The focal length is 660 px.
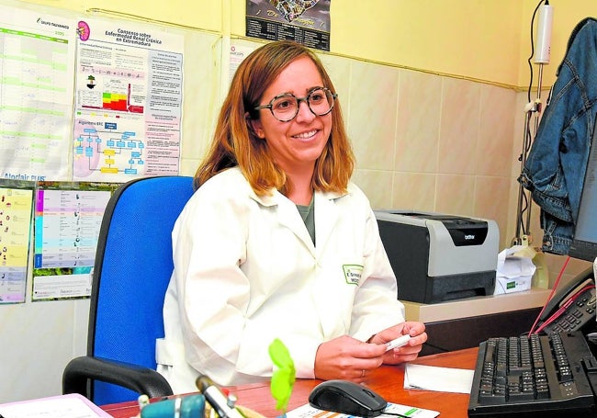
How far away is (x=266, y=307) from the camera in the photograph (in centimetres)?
144

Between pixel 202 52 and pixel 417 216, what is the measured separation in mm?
935

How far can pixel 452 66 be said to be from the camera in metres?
2.96

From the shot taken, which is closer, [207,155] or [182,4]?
[207,155]

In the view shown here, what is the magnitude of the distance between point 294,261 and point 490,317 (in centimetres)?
113

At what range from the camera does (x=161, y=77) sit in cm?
206

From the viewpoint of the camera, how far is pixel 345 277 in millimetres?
1512

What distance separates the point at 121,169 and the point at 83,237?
0.23 meters

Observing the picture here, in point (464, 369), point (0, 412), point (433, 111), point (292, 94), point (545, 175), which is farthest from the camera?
point (433, 111)

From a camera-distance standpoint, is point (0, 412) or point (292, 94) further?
point (292, 94)

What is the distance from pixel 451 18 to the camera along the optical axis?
2.94 metres

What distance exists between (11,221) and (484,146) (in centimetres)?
217

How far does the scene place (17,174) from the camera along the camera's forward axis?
181 centimetres

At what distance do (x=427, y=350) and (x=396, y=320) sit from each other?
0.71 meters

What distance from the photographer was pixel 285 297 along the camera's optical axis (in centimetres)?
146

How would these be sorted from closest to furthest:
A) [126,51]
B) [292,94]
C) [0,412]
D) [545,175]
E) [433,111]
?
[0,412] < [292,94] < [126,51] < [545,175] < [433,111]

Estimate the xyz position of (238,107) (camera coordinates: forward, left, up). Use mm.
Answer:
(1584, 144, 244)

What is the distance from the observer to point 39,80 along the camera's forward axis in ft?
5.99

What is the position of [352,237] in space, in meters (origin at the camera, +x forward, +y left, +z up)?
(1.59, -0.13, -0.07)

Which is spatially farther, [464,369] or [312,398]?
[464,369]

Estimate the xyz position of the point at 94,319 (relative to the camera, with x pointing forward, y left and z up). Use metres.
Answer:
(1.29, 0.40, -0.22)

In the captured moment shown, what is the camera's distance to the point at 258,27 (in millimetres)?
2291

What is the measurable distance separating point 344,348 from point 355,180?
1.47 metres
